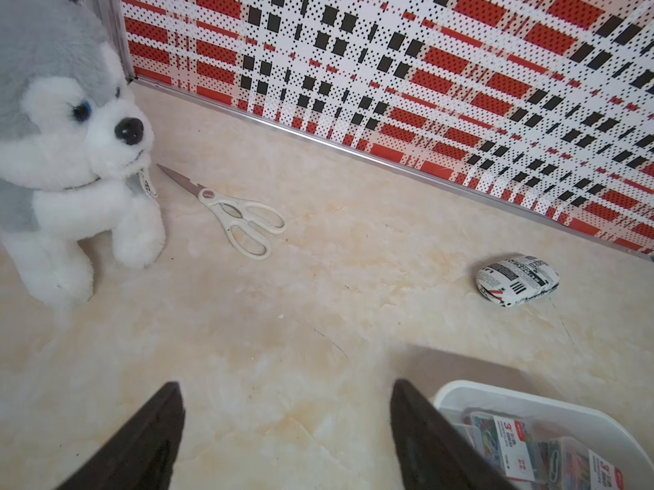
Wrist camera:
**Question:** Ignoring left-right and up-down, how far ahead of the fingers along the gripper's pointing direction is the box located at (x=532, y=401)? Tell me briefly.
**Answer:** Roughly 11.9 centimeters.

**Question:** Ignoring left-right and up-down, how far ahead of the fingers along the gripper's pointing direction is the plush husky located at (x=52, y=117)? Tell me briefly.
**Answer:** Roughly 11.5 centimeters.

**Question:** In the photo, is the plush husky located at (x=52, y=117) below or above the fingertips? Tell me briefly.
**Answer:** In the photo, the plush husky located at (x=52, y=117) is above the fingertips.

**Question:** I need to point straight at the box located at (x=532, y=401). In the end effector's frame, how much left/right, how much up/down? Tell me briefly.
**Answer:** It's 24.6 centimeters right and 17.8 centimeters down.

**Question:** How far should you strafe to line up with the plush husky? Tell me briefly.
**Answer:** That's 13.6 centimeters left.

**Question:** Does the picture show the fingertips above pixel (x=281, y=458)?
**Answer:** Yes.

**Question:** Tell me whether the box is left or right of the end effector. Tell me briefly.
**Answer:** Right.

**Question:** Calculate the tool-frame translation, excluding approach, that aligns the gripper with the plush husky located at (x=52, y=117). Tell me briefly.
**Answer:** Shift 13.6 centimeters left and 7.0 centimeters up.

